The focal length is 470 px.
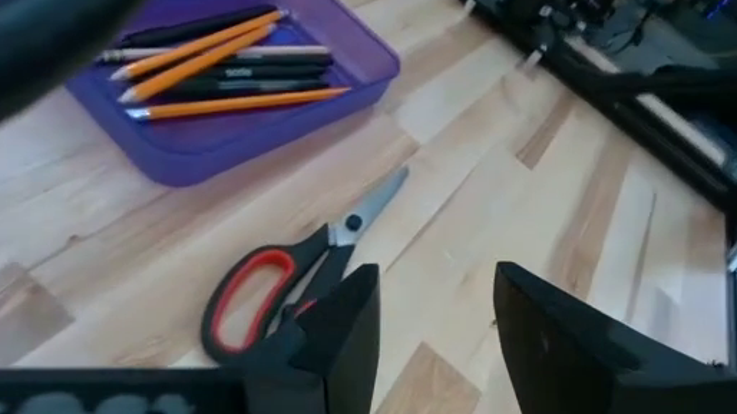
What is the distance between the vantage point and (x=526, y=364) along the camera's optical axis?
8.5 centimetres

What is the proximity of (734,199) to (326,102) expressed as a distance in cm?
54.3

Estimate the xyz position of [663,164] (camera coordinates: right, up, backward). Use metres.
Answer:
(0.374, 0.055, -0.561)

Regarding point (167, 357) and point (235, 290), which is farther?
point (235, 290)

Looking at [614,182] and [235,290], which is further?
[614,182]

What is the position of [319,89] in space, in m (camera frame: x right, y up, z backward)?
(-0.037, 0.091, -0.360)

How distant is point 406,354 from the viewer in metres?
0.265

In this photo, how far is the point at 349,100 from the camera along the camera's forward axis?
33.3 cm

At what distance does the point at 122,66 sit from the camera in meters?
0.304

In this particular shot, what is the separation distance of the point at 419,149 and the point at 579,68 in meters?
0.320

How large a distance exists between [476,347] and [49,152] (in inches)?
10.41

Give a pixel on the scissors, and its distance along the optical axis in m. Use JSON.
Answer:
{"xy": [297, 264], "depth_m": 0.262}

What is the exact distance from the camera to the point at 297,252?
0.267 m

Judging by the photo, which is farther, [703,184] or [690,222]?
[703,184]

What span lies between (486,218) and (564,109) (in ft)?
0.830

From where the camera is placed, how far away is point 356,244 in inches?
11.46

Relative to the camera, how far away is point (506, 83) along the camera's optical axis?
51.4 centimetres

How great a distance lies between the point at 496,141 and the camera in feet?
1.422
